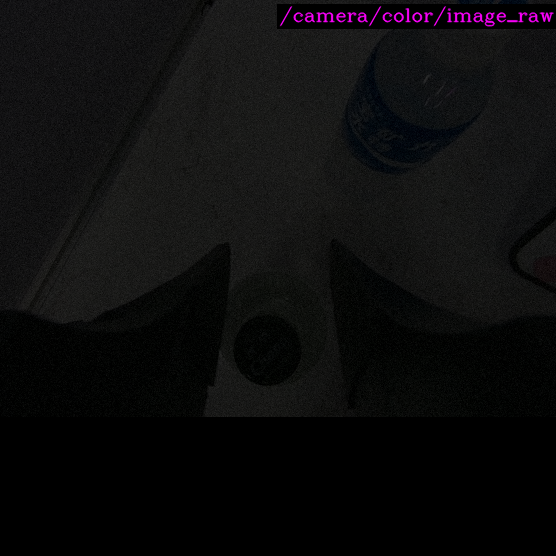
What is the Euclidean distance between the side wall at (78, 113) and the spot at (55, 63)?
52 mm

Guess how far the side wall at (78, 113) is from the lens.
313 mm

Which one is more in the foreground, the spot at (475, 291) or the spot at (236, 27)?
The spot at (475, 291)

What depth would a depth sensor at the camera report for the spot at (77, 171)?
342 mm

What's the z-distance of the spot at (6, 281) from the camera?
311 mm

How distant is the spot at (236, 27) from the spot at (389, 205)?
237 mm

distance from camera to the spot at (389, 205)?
314 mm

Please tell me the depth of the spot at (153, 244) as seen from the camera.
308 mm

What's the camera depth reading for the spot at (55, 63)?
270 mm

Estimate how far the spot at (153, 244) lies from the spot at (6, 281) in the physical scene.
144 mm

